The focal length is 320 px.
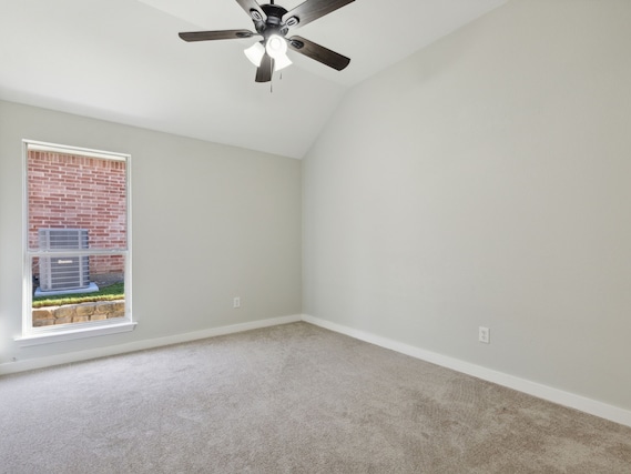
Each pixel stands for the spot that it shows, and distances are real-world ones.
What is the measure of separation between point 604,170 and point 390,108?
193cm

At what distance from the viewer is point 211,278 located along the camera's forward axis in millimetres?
3883

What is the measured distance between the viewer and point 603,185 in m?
2.20

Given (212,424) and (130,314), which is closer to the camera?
(212,424)

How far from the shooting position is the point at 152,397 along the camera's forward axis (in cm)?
235

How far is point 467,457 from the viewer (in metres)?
1.76

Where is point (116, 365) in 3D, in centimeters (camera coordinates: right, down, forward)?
(-185, 119, 293)

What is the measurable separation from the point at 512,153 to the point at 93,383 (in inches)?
150

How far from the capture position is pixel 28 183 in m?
2.86

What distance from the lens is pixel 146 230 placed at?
3.43m

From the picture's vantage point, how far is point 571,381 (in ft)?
7.65

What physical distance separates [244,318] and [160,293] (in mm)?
1119

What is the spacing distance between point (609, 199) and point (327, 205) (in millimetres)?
2742

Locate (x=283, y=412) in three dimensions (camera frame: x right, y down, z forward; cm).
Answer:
(-22, 118, 218)

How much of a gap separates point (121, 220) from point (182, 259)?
75cm

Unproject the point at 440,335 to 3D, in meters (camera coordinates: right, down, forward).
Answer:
(1.15, 0.91, 3.07)

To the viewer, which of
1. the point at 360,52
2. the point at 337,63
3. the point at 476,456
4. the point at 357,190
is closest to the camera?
the point at 476,456

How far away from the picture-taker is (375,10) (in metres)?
2.66

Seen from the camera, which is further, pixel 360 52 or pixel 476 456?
pixel 360 52

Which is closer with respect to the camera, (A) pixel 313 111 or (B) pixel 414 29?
(B) pixel 414 29

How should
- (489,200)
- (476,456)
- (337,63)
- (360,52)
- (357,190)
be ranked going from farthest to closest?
(357,190)
(360,52)
(489,200)
(337,63)
(476,456)

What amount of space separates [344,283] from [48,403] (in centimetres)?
298

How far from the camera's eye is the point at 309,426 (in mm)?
2017
